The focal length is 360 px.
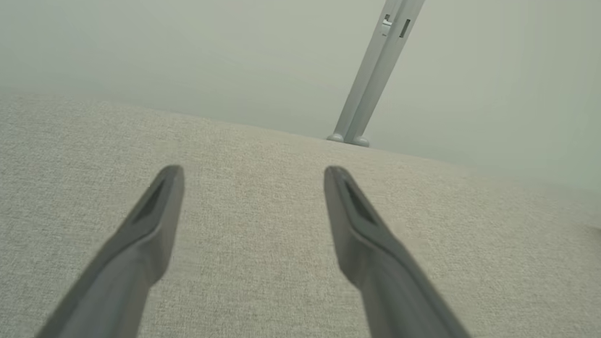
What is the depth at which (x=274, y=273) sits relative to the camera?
0.247 meters

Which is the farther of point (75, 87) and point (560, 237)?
point (75, 87)

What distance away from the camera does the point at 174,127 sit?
38.1cm

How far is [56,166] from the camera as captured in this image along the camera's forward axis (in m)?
0.263

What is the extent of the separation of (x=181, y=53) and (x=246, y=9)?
0.488 feet

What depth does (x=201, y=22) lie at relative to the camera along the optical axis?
2.053 feet

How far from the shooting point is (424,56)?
2.464 ft

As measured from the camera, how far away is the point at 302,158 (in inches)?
15.74

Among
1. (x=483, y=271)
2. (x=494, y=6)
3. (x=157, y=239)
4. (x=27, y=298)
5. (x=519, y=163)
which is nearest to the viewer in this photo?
(x=157, y=239)

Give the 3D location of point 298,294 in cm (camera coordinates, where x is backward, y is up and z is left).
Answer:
(-24.0, -8.3, 0.1)

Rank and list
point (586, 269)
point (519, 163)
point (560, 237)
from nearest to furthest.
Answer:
point (586, 269) → point (560, 237) → point (519, 163)

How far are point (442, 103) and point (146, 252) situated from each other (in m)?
0.838

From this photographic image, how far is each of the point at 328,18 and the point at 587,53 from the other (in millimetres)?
572

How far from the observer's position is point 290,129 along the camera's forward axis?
2.571ft

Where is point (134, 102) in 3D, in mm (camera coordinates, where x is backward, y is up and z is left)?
(-685, 139, 340)

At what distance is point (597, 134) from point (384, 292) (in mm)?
1125

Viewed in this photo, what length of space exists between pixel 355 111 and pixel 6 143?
649 mm

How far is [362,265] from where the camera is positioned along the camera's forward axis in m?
0.081

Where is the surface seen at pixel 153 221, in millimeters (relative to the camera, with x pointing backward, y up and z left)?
(-76, -12, 33)

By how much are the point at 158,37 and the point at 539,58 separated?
0.782 metres

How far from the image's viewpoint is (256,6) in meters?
0.631

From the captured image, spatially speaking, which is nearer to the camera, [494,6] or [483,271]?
[483,271]

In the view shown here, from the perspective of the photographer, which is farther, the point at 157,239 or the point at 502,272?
the point at 502,272
